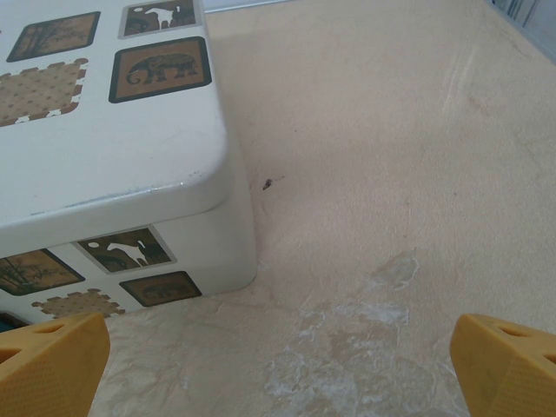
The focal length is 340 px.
Q1. In the picture from the camera on the wrist, what's the up/down difference between the elephant tile seen at (172, 65) and the gripper's direction line in centimetres?
A1. up 6.1 cm

Q2. Tell me if the tool tip is pointed at the white box seen at (126, 216) with no more than 2 cm of miss. True or false?
A2. false

Q3. distance from camera to the white box seen at (126, 216) in centimetres?
A3. roughly 10.7 cm

Q4. Left or right of the gripper: the elephant tile seen at (172, 65)?
A4. left

Q5. After going 20 cm forward, am I still short of the elephant tile seen at (172, 65)? True or false?
A5. false

